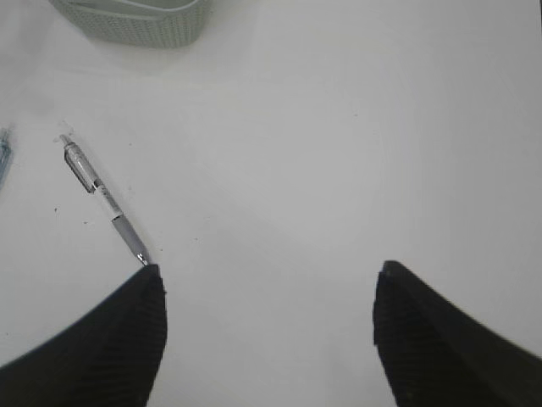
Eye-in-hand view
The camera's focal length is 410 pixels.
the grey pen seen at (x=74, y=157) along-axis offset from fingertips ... 27.1 centimetres.
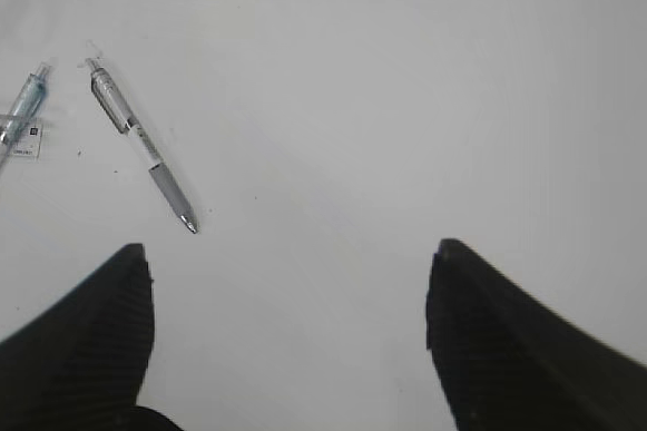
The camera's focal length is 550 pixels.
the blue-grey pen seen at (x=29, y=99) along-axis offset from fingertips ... 27.9 centimetres.
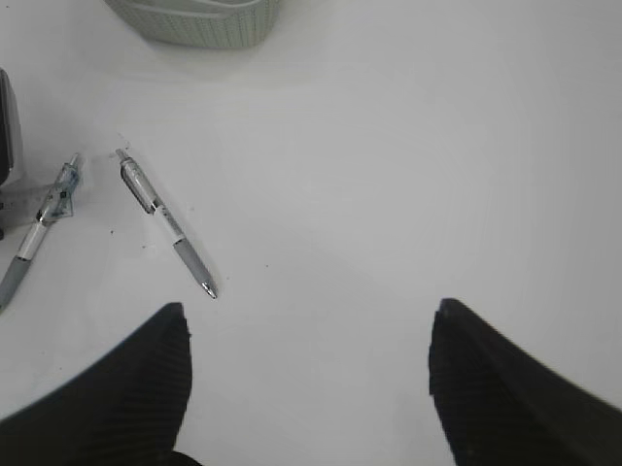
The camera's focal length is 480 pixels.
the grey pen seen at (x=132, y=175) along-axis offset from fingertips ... 28.1 centimetres.
